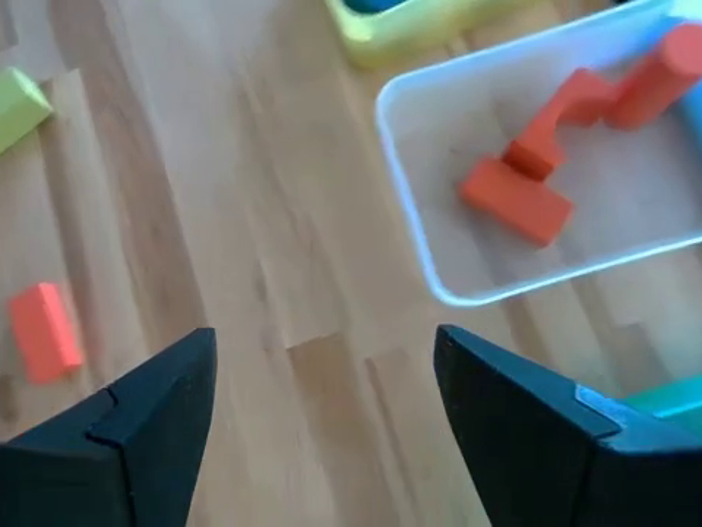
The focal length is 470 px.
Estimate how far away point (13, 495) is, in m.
0.039
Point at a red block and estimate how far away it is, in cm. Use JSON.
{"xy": [44, 331], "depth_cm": 31.1}
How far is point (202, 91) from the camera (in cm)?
34.1
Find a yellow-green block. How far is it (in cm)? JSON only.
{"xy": [5, 109], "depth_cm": 33.0}
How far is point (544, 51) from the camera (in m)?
0.314
